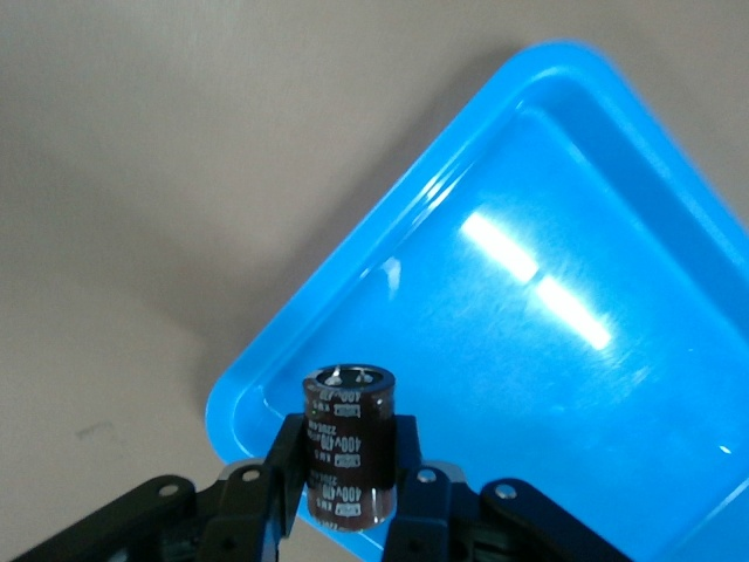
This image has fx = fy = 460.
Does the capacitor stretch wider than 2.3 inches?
no
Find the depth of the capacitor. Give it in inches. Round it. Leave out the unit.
5
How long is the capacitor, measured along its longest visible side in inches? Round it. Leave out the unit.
2
